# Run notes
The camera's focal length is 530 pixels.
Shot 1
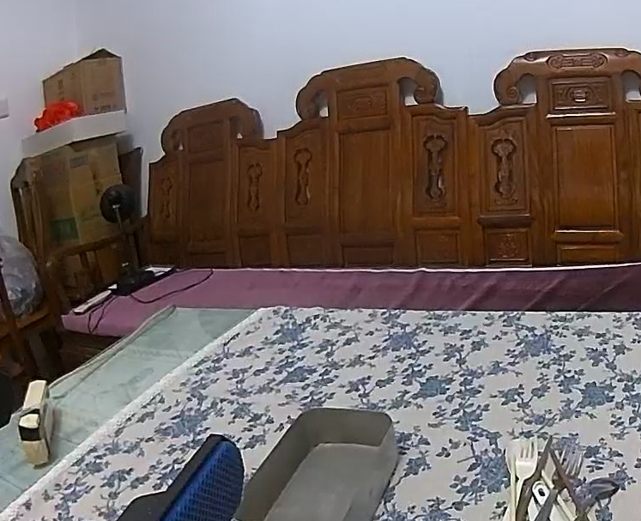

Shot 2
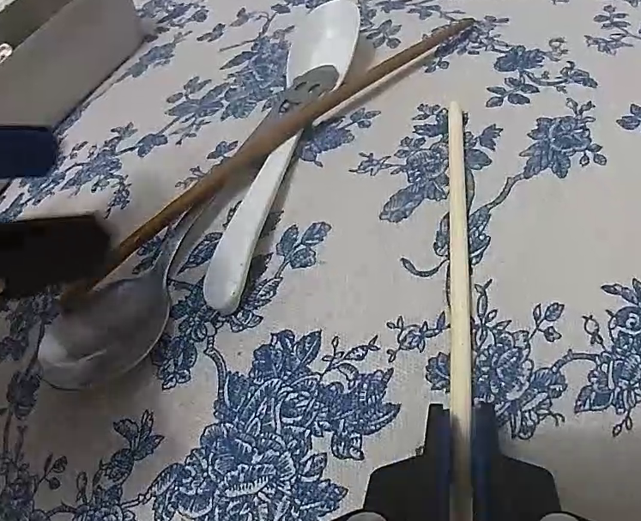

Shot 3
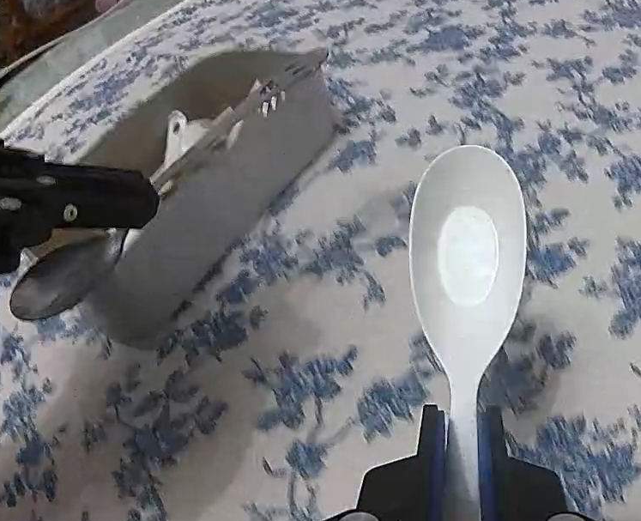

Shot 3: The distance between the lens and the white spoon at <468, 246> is fourteen centimetres.
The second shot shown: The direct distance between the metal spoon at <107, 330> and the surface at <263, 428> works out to six centimetres.
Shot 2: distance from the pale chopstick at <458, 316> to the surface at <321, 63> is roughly fourteen centimetres
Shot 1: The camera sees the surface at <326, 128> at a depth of one hundred eighty-one centimetres.
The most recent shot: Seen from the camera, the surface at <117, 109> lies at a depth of fifty-one centimetres.
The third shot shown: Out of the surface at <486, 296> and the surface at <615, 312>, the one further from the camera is the surface at <615, 312>.
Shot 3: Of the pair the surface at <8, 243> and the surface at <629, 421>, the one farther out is the surface at <629, 421>.
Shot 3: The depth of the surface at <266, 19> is fifty-seven centimetres.
